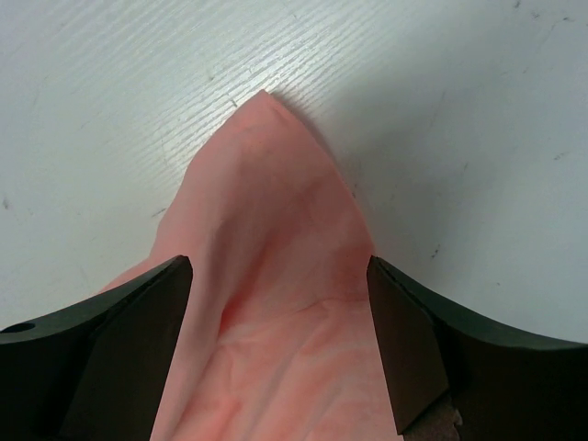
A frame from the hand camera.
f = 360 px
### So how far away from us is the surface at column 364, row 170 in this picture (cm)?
18.7

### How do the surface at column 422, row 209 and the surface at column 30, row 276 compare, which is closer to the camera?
surface at column 422, row 209

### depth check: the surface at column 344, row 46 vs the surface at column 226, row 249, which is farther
surface at column 226, row 249

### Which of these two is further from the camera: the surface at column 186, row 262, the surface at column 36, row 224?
surface at column 36, row 224

